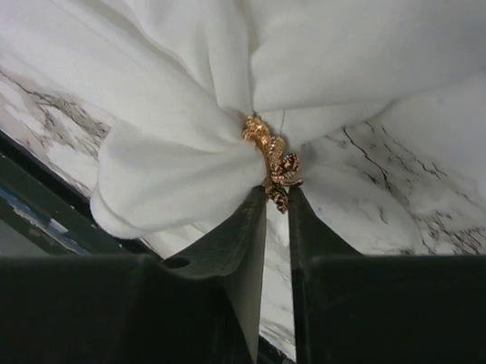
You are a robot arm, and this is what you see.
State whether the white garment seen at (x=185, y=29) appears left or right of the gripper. The answer is left.
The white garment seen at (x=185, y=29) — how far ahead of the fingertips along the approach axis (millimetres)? Roughly 25 mm ahead of the tips.
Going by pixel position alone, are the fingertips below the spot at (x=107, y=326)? No.
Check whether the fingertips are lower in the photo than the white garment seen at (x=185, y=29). Yes.
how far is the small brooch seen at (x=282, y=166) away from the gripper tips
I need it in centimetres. 1.5 cm.
